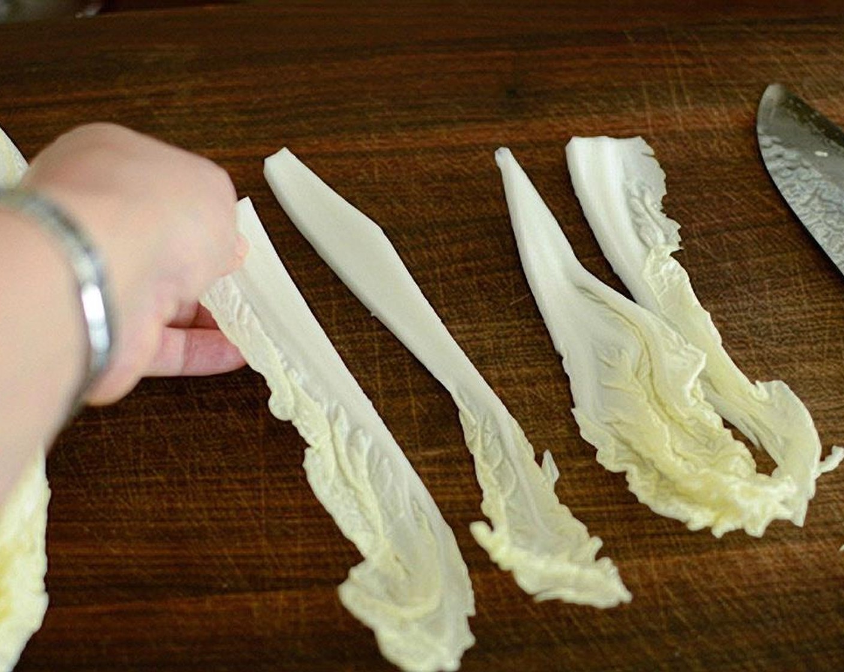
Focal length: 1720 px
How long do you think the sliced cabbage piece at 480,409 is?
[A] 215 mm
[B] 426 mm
[A] 215 mm
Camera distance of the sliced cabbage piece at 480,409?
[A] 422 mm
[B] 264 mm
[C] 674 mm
[C] 674 mm
